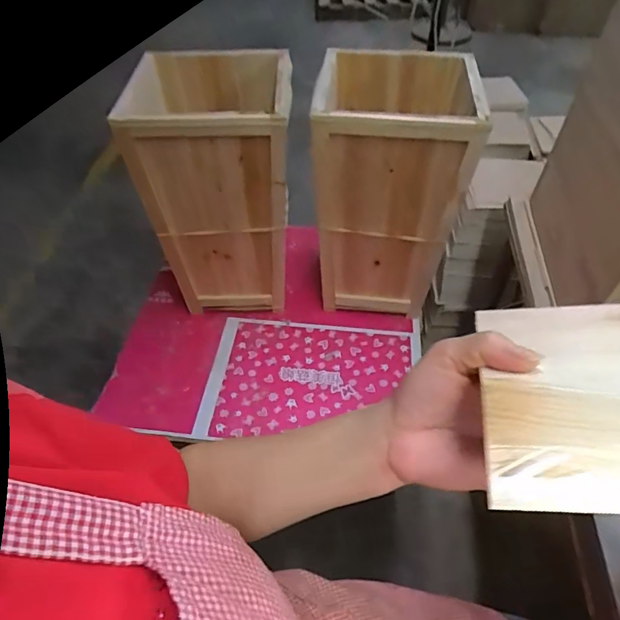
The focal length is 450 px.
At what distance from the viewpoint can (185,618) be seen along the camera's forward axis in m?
0.203

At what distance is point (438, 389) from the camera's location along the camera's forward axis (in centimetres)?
29.1

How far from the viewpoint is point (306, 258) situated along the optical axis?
1.055 m

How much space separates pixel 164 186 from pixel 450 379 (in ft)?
2.349

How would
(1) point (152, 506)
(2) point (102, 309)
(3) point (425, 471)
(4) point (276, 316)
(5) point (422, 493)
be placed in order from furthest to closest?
(2) point (102, 309) > (5) point (422, 493) > (4) point (276, 316) > (3) point (425, 471) > (1) point (152, 506)

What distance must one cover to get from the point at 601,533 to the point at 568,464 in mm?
357

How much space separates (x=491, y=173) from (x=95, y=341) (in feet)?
4.213

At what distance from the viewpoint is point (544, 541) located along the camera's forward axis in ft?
3.282

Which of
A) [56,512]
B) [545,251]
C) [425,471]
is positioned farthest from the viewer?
[545,251]

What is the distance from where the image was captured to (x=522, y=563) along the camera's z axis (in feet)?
3.335

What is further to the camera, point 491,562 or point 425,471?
point 491,562

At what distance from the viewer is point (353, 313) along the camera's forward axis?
3.233ft

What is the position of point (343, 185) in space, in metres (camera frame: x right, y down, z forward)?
(0.058, -0.217, 0.791)

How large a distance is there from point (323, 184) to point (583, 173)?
1.352ft

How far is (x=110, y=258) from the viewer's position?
1763 mm

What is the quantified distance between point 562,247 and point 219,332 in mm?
671

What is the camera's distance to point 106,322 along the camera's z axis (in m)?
1.505

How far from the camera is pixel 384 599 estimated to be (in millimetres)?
477

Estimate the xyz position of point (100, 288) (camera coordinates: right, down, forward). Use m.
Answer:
(-0.712, -0.072, 1.546)

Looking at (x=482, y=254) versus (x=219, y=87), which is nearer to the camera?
(x=219, y=87)

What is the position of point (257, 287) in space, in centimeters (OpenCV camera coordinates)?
(-10.6, -4.6, 91.4)

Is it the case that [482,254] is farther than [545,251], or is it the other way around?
[482,254]

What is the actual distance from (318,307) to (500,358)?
75.2cm
